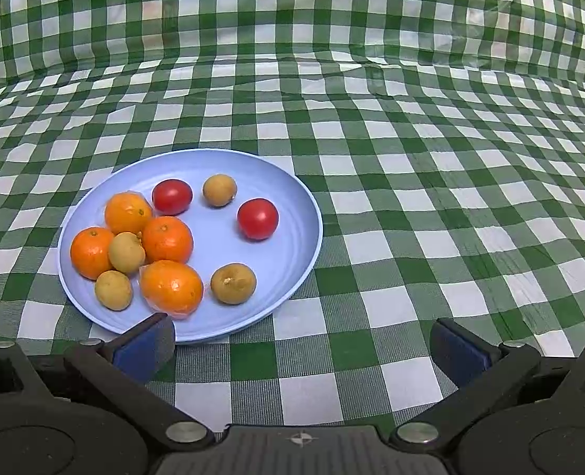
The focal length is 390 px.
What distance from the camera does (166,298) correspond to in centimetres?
23.6

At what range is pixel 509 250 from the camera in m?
0.308

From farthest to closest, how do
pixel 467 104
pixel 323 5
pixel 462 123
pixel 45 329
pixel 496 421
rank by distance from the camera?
pixel 323 5 > pixel 467 104 > pixel 462 123 > pixel 45 329 > pixel 496 421

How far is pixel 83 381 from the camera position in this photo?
0.237 feet

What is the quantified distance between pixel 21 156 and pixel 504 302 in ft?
1.745

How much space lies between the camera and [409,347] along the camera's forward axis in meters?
0.239

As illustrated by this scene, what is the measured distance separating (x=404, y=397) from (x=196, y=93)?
17.03 inches

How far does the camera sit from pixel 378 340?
24.4 cm

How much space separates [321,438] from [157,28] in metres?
0.665

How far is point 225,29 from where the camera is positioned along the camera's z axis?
0.577m

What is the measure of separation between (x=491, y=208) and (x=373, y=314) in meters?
0.188

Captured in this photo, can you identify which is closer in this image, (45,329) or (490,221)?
(45,329)

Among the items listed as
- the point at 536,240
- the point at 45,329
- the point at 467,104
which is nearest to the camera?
the point at 45,329

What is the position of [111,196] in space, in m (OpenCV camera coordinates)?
(-0.161, -0.036, 0.321)

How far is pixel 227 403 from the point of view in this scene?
0.699 feet

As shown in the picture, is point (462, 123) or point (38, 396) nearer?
point (38, 396)

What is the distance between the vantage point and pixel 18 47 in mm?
510

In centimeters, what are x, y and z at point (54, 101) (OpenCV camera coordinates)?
(-36.5, -20.3, 49.1)

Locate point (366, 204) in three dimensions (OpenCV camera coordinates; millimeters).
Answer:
(68, -30, 352)

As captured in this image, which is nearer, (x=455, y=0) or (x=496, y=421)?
(x=496, y=421)

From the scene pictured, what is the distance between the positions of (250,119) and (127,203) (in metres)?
0.209

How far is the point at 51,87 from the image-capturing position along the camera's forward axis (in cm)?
53.3

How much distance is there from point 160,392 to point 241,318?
71 millimetres
